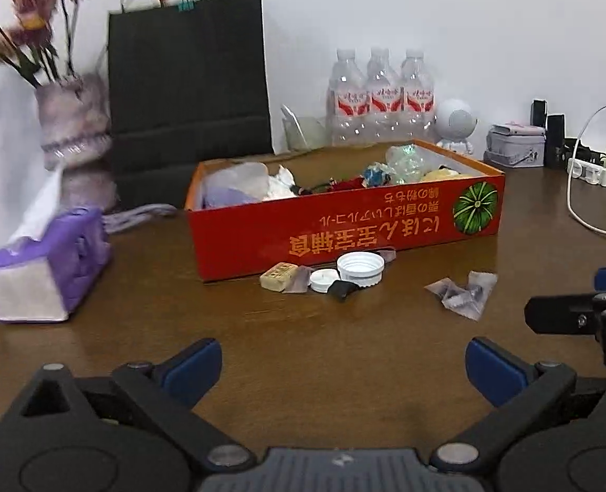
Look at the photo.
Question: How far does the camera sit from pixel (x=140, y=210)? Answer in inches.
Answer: 21.4in

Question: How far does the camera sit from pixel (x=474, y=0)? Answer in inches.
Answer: 24.0in

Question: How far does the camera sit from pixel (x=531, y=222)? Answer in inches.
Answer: 16.8in

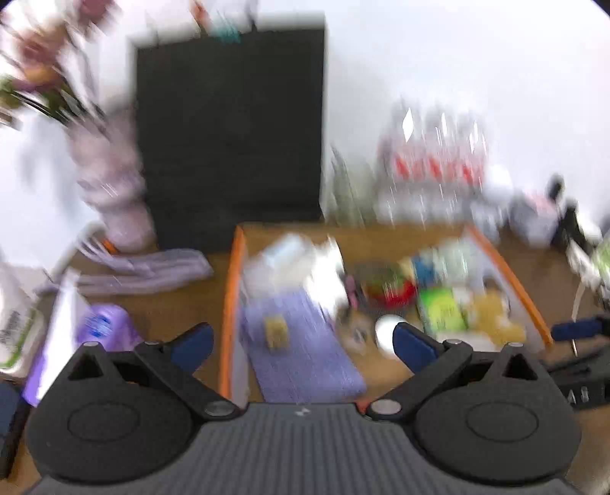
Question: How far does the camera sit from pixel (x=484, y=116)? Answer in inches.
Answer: 15.4in

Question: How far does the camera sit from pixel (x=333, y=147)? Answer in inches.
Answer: 17.5in

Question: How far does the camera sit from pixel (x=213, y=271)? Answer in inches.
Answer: 15.3in

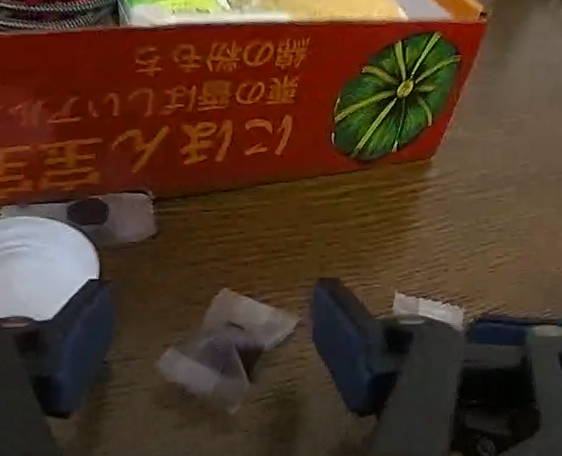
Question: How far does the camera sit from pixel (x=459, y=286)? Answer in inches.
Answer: 8.7in

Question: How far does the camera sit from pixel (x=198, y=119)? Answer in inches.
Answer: 7.8in

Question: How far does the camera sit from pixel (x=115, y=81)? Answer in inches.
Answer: 6.9in

